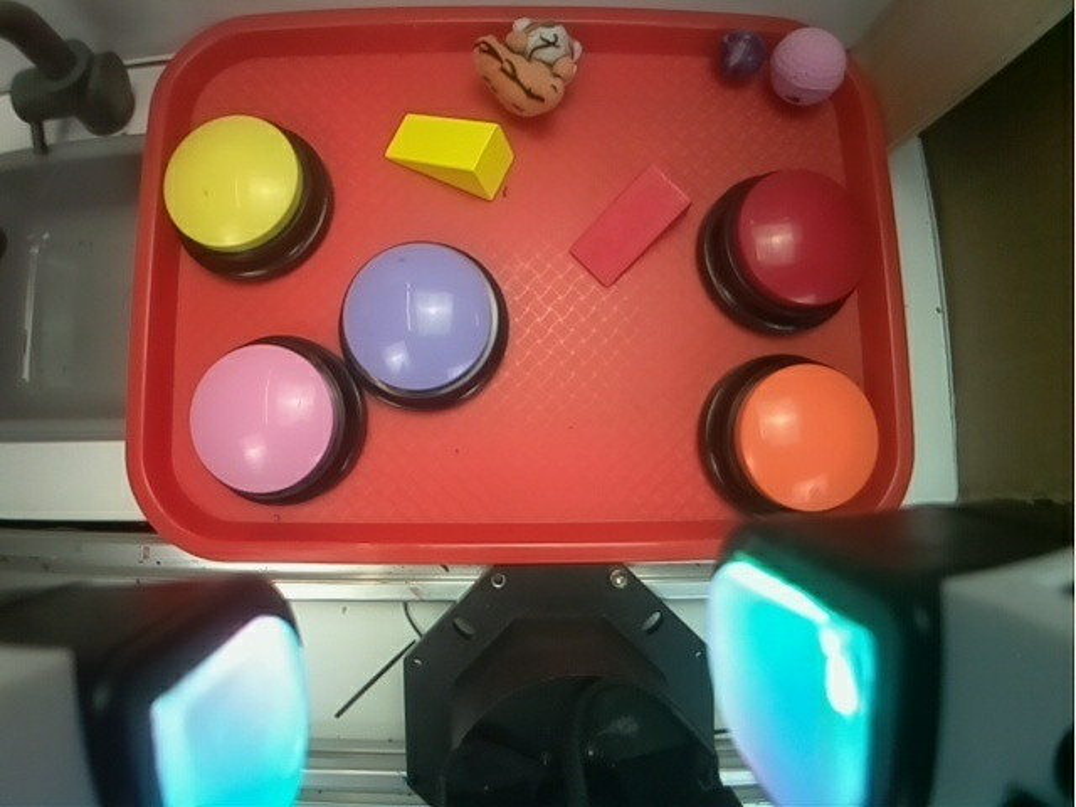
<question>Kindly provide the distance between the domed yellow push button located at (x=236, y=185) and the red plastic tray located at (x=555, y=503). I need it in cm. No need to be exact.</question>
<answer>Approximately 22 centimeters.</answer>
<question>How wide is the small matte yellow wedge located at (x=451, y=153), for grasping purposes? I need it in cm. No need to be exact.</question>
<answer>Somewhere near 3 centimeters.</answer>
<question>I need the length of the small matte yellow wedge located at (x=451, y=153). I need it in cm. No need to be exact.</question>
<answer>It comes to about 6 centimeters.</answer>
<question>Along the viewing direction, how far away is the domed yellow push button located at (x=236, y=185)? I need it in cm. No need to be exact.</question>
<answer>Depth: 26 centimeters.</answer>
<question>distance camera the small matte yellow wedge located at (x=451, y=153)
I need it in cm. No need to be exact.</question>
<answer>Close to 28 centimeters.</answer>
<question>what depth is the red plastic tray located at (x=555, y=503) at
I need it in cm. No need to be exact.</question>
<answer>Maybe 29 centimeters.</answer>
